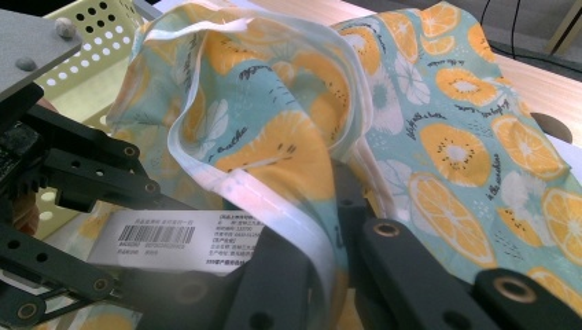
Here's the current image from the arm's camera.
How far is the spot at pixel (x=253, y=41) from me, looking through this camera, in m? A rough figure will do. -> Approximately 0.15 meters.
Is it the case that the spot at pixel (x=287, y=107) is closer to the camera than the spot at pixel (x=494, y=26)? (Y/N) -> Y.
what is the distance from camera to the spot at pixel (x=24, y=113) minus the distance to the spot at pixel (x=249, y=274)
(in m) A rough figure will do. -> Approximately 0.07 meters.
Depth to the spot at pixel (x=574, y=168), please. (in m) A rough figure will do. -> Approximately 0.23 meters.
